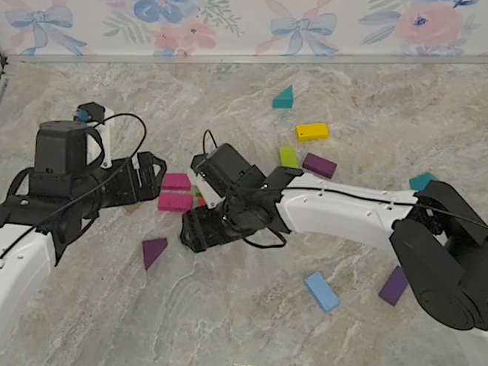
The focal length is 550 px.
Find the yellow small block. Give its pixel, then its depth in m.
(306, 133), 1.098 m
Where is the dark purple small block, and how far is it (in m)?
(325, 167), 1.058 m
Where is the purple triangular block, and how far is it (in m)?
(151, 248), 0.942 m
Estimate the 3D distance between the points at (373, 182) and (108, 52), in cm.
64.8
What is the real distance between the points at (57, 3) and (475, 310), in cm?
96.3
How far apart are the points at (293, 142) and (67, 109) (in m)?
0.472
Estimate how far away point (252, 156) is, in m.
1.075
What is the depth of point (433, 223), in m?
0.601
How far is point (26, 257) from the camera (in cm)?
54.2
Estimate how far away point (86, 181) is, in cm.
70.9
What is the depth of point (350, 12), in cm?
118.2
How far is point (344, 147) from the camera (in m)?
1.089
